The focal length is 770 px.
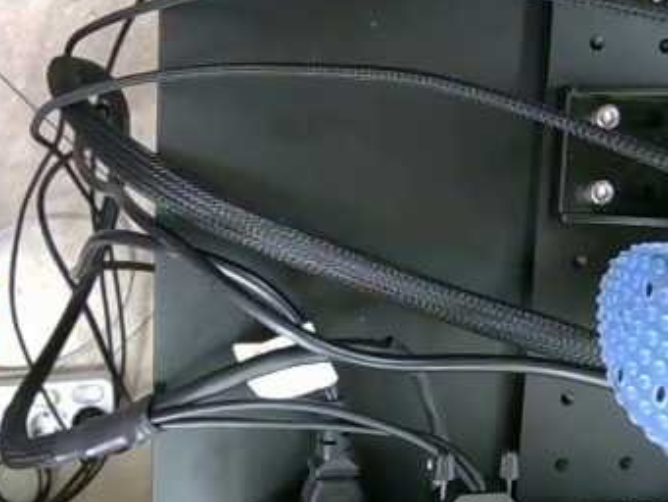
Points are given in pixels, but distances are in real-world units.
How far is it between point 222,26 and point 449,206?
0.403 feet

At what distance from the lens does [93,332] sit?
779 mm

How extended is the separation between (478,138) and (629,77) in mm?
66

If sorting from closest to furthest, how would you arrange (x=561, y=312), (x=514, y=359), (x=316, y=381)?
1. (x=514, y=359)
2. (x=316, y=381)
3. (x=561, y=312)

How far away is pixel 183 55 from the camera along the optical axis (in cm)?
31.0

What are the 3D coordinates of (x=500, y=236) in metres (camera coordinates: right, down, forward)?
(0.071, -0.006, 0.348)

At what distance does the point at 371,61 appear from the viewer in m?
0.33

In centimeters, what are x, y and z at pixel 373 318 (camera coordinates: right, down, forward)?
(1.6, 2.9, 33.1)

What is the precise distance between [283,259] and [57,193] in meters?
0.55

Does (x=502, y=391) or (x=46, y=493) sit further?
(x=46, y=493)

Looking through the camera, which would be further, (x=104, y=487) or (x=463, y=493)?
(x=104, y=487)

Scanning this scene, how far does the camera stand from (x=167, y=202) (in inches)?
11.81

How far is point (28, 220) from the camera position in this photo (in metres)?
0.78

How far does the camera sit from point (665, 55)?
339 millimetres

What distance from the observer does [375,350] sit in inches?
11.92

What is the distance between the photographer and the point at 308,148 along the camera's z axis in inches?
12.78

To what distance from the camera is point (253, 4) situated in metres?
0.31

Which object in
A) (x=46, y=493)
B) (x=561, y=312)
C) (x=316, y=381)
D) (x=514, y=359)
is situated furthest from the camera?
(x=46, y=493)

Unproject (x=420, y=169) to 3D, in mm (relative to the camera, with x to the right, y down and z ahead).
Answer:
(36, -35, 336)

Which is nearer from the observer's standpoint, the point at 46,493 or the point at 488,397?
the point at 488,397

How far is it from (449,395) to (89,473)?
593mm

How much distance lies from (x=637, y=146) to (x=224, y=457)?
0.22m

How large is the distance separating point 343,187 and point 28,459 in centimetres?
19.2
